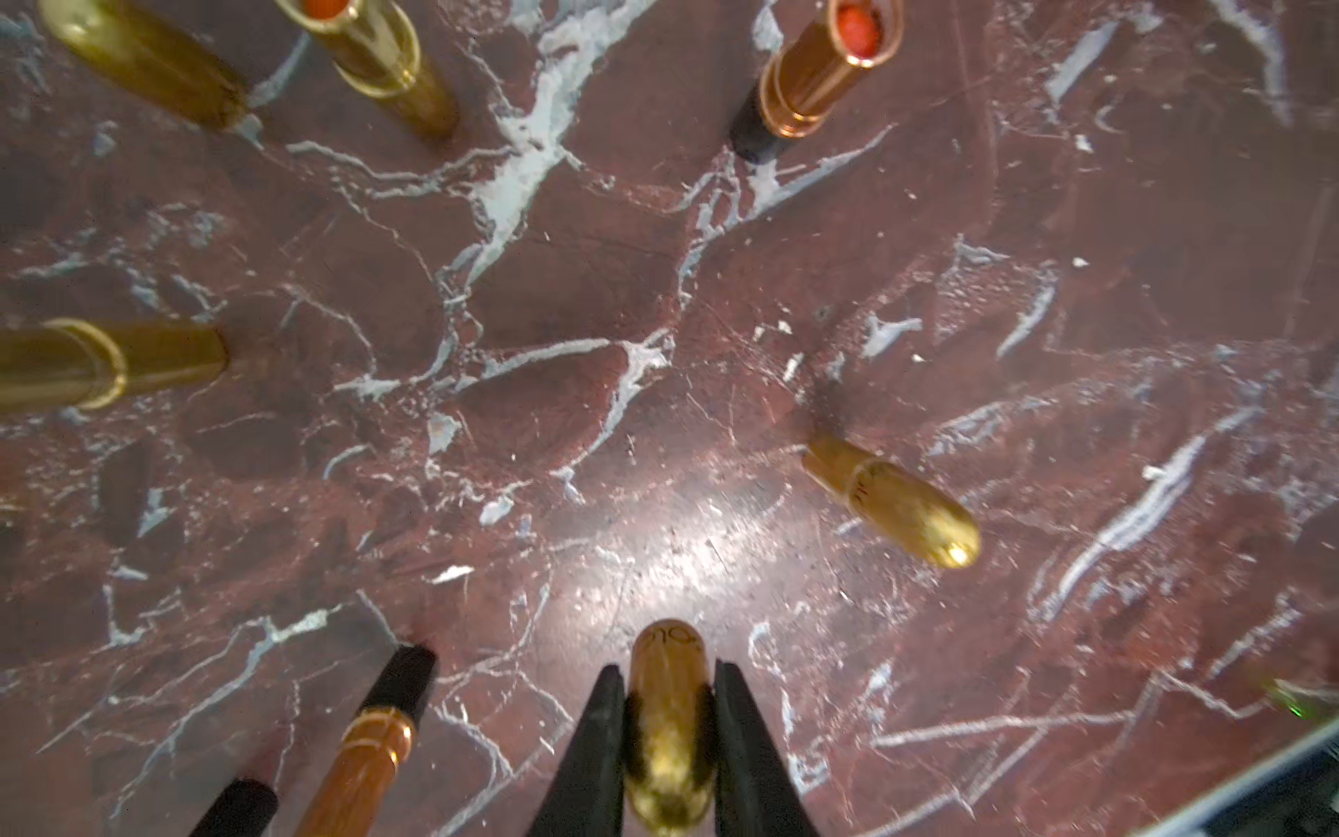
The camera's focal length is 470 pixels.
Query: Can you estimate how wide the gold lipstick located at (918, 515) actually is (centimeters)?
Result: 1.7 centimeters or so.
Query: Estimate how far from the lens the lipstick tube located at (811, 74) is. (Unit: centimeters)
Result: Roughly 10.8 centimeters.
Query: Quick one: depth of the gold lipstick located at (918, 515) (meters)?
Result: I'd say 0.124 meters.
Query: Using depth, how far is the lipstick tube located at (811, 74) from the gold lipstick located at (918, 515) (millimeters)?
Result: Close to 105 millimeters.
